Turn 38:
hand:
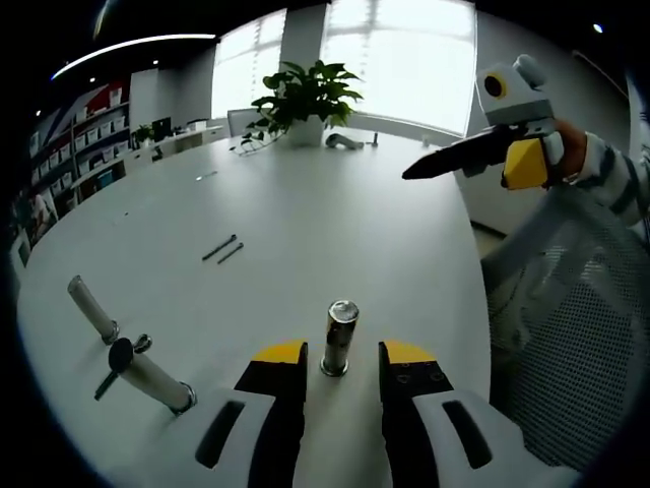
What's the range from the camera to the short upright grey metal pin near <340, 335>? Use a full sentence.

The camera is separated from the short upright grey metal pin near <340, 335> by 0.090 meters.

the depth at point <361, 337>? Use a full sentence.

Judging by eye, point <361, 337> is 0.148 meters from the camera.

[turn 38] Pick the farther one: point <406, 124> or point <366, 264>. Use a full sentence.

Of the pair point <406, 124> and point <366, 264>, the one farther out is point <406, 124>.

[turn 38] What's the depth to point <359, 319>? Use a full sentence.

The distance between the lens and point <359, 319> is 0.161 meters.

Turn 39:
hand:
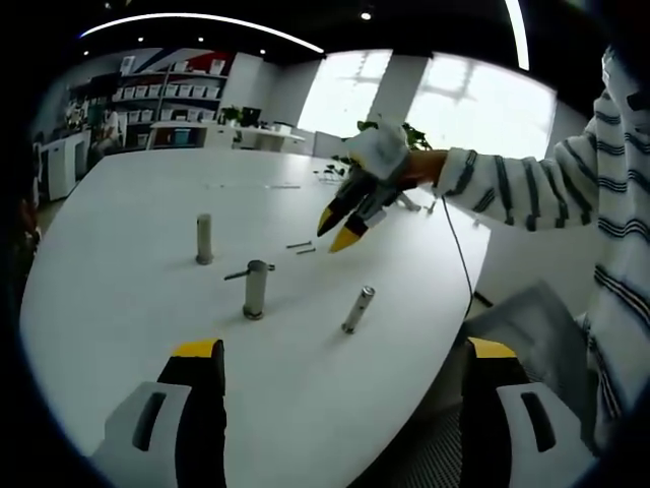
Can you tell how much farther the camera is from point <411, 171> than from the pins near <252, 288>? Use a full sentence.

Point <411, 171> sits deeper in the scene than the pins near <252, 288>, by 0.087 meters.

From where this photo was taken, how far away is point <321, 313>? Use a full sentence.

Judging by eye, point <321, 313> is 0.248 meters from the camera.

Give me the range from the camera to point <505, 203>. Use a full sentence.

Measured from the camera, point <505, 203> is 0.234 meters away.

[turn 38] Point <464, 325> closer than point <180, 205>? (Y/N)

Y.

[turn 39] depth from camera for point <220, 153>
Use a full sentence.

The camera sees point <220, 153> at a depth of 0.773 meters.

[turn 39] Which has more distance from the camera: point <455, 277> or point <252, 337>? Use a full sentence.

Of point <252, 337> and point <455, 277>, the camera is farther from point <455, 277>.

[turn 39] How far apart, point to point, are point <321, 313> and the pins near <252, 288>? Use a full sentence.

The Euclidean distance from point <321, 313> to the pins near <252, 288> measures 0.093 meters.

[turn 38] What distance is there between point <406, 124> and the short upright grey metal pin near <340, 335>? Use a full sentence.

Point <406, 124> and the short upright grey metal pin near <340, 335> sit about 2.358 meters from each other.

